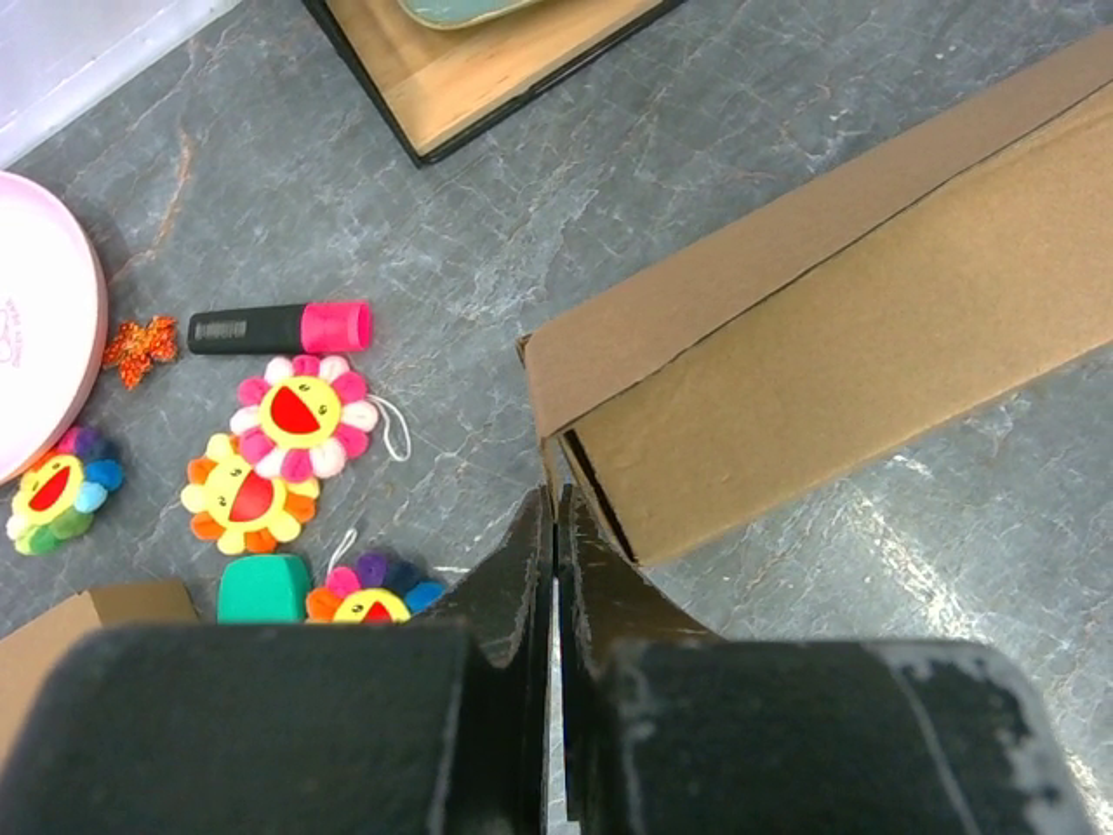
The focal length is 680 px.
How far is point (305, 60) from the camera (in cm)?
40.7
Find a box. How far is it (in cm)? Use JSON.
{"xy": [933, 273], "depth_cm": 16.8}
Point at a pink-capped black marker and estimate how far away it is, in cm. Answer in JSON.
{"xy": [322, 326], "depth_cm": 35.6}
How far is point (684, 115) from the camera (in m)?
0.360
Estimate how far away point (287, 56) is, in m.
0.410
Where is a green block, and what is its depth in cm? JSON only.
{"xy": [265, 587], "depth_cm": 33.4}
